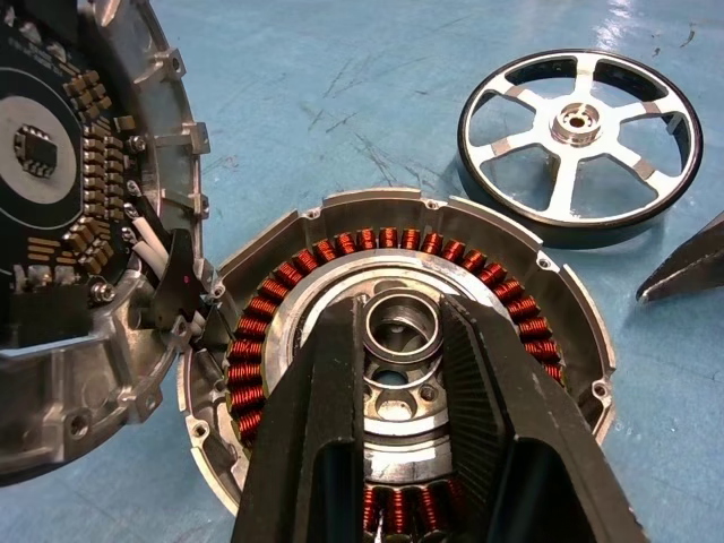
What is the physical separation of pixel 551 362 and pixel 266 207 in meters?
0.125

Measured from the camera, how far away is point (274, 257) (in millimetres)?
126

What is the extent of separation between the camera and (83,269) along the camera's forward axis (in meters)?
0.080

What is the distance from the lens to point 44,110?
0.240ft

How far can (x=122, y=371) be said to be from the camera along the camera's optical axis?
0.082 m

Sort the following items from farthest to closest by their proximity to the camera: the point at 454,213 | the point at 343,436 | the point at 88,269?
1. the point at 454,213
2. the point at 88,269
3. the point at 343,436

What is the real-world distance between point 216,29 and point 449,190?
8.50 inches

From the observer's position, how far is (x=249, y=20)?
30.2 cm

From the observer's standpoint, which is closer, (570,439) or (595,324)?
(570,439)

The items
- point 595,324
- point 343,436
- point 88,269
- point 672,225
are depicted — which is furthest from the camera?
point 672,225

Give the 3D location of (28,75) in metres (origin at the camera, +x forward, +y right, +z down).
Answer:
(0.071, -0.053, -0.032)

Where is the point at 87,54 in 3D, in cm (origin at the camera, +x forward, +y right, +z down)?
(8.3, -5.1, -4.2)

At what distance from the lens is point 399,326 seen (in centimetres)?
11.6

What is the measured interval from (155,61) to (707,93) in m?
0.247

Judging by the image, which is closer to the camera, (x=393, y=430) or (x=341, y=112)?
(x=393, y=430)

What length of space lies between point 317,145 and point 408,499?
0.544ft

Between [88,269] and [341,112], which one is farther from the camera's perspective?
[341,112]

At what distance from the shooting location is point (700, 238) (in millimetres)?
129

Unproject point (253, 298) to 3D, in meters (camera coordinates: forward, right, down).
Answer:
(0.120, -0.029, 0.006)

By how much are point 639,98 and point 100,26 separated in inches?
7.21

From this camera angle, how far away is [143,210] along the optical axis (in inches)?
3.74

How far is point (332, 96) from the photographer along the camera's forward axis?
23.7 centimetres

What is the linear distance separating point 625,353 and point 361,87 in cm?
18.3
